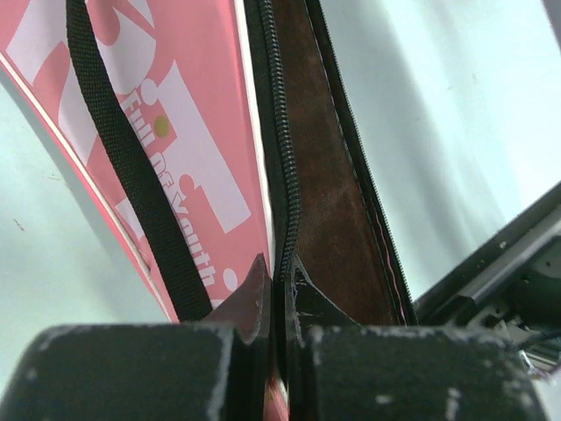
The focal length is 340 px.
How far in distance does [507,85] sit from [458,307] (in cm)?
27.2

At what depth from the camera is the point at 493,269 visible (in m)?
0.40

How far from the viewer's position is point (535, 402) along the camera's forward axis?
3.1 centimetres

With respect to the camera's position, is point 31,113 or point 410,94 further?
point 410,94

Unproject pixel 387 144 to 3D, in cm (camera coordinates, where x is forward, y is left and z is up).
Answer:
(34.7, -10.6, 7.0)

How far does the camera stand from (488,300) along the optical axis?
382 millimetres

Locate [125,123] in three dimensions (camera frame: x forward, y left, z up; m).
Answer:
(0.202, 0.094, 0.053)

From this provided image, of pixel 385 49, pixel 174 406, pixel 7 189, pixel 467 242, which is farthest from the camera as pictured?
pixel 467 242

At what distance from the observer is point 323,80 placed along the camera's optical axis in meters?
0.22

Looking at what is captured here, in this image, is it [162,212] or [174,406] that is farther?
[162,212]

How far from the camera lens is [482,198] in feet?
1.29

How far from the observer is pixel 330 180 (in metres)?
0.21

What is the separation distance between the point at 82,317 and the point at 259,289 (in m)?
0.21

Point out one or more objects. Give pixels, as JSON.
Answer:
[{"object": "long pink fabric racket cover", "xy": [188, 149]}]

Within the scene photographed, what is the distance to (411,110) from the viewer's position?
14.12 inches

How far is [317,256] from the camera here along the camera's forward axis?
207 mm

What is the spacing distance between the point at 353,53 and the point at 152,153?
233 mm

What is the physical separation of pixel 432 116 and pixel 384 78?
7.0 centimetres
